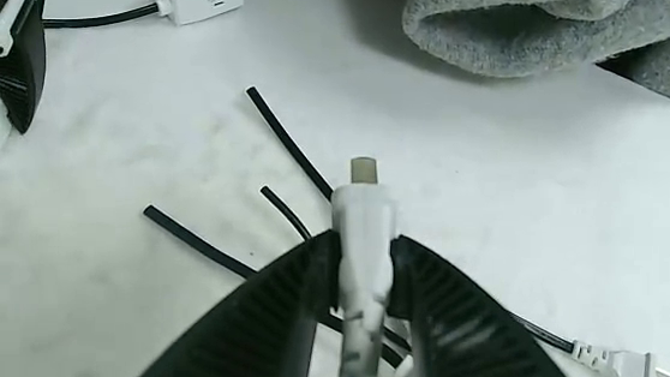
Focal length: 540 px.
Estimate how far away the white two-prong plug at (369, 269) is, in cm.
12.5
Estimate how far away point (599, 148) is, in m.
0.38
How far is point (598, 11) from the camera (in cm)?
29.6
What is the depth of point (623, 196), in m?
0.36
